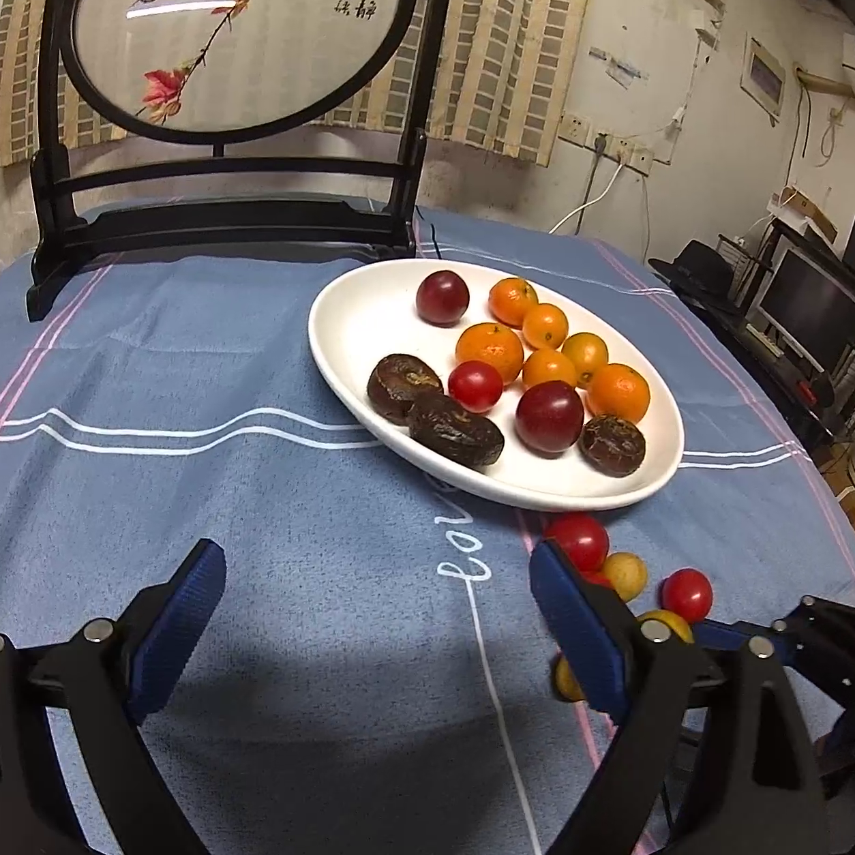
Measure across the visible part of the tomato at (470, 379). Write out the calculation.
Real size ≈ 2.9 cm
Edge pixels: (456, 367), (496, 402)
Size in pixels = √((496 - 456)² + (402 - 367)²) = 53 px
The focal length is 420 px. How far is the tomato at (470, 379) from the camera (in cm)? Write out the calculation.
Distance from the camera = focal length · real size / size in pixels = 420 · 2.9 / 53 = 23.0 cm
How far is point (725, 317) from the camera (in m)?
0.804
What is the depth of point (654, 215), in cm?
96.9
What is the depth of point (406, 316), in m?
0.304
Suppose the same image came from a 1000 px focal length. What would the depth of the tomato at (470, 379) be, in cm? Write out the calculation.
Distance from the camera = focal length · real size / size in pixels = 1000 · 2.9 / 53 = 54.7 cm
